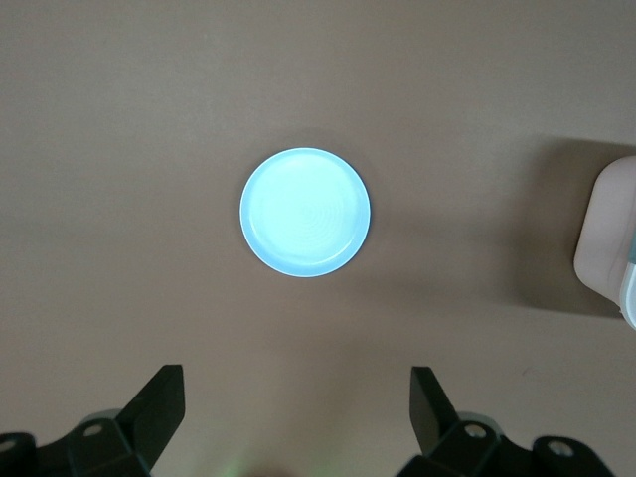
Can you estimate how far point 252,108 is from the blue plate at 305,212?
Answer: approximately 16.3 centimeters
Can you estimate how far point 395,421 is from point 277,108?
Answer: approximately 53.1 centimeters
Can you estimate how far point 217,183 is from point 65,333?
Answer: approximately 35.3 centimeters
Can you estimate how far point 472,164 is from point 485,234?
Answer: approximately 10.5 centimeters
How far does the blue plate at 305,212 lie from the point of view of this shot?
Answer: approximately 56.4 centimeters
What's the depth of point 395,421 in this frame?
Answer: approximately 64.2 centimeters
